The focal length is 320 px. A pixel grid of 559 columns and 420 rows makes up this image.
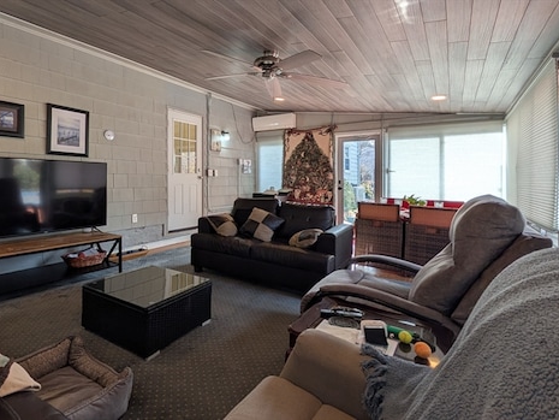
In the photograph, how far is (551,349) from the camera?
47 cm

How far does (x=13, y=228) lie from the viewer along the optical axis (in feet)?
9.70

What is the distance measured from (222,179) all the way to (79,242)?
356cm

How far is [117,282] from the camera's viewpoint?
243 centimetres

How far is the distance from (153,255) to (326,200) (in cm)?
375

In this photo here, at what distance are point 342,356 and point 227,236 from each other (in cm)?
287

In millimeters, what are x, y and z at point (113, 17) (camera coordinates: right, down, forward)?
(-1662, -1917, 2979)

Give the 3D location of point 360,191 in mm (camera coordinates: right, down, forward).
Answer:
(1571, -362, 6618)

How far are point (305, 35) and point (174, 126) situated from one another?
3.11m

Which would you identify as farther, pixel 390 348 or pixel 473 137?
pixel 473 137

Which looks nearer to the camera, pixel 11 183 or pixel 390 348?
pixel 390 348

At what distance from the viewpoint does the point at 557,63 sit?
2811 mm

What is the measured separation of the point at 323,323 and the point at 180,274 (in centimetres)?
152

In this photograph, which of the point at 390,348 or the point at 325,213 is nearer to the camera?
the point at 390,348

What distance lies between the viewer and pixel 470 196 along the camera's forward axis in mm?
5723

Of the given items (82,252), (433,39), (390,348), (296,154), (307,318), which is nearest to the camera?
(390,348)

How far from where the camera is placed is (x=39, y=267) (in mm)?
3300

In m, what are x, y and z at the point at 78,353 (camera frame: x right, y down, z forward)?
(-1.11, 0.79, 1.62)

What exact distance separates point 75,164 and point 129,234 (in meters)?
1.40

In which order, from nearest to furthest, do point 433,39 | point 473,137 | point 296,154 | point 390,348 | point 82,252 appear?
point 390,348
point 433,39
point 82,252
point 473,137
point 296,154

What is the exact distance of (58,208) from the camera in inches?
132

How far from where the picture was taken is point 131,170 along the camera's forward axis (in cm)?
457

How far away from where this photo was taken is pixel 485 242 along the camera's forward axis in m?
1.71
